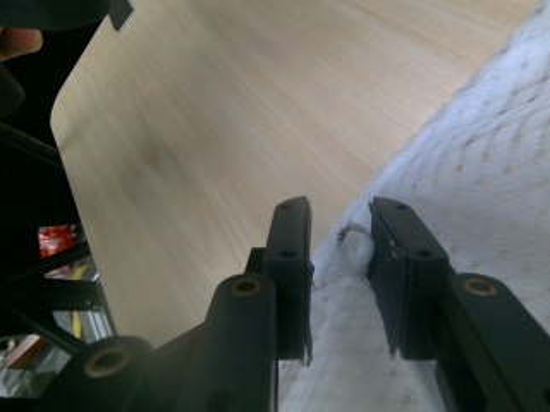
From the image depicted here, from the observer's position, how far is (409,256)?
0.222ft

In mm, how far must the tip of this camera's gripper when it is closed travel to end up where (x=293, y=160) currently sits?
49

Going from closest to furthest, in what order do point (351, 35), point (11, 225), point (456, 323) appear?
point (456, 323), point (351, 35), point (11, 225)

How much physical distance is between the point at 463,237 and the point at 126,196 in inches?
7.34

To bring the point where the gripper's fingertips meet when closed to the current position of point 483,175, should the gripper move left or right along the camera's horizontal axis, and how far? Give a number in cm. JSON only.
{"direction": "right", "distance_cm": 4.3}

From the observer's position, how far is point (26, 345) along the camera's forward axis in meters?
1.427

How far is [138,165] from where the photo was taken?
0.739 feet

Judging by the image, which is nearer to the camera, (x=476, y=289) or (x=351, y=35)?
(x=476, y=289)

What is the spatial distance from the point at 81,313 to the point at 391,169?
1.529 m

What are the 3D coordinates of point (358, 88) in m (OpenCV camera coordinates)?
(0.032, -0.045, 0.139)

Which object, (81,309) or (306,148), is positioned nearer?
(306,148)

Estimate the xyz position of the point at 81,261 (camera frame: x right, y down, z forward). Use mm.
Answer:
(-724, 210, 1471)

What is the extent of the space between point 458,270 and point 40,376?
5.543 ft

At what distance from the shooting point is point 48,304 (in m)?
1.282

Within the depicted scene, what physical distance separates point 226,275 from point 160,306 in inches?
1.77

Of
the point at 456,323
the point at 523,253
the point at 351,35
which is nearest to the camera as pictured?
the point at 456,323

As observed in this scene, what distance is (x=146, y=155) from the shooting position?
0.727 ft

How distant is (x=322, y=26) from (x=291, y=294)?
5.07 inches

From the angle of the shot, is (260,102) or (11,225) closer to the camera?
(260,102)

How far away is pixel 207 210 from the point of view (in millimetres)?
179

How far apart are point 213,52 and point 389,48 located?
104mm

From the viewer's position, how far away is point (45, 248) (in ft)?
4.795

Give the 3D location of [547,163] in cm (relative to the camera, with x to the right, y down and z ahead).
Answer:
(7.4, -1.2, 9.5)

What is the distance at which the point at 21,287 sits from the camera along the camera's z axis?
1229 millimetres

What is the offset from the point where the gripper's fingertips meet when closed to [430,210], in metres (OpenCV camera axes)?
(0.030, -0.005, 0.001)

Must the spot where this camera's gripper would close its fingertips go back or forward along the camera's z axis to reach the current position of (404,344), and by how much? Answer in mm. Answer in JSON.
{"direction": "back", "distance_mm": 38}

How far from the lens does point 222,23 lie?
20.3cm
